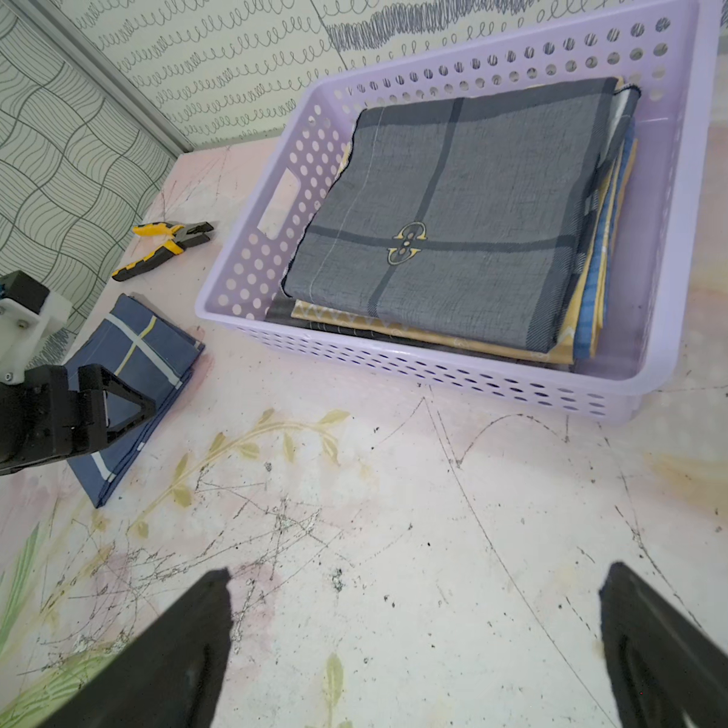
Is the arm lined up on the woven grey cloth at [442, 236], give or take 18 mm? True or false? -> false
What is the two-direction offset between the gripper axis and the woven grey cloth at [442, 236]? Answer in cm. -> 2 cm right, 3 cm up
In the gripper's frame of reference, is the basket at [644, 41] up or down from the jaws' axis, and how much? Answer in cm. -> 14 cm up
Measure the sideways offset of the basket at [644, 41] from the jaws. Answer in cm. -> 16 cm right
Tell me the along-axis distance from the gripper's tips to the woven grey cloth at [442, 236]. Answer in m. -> 0.24 m
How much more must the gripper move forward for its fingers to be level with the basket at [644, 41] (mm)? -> 281 mm
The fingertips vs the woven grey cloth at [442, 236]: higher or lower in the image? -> lower
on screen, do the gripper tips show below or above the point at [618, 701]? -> above
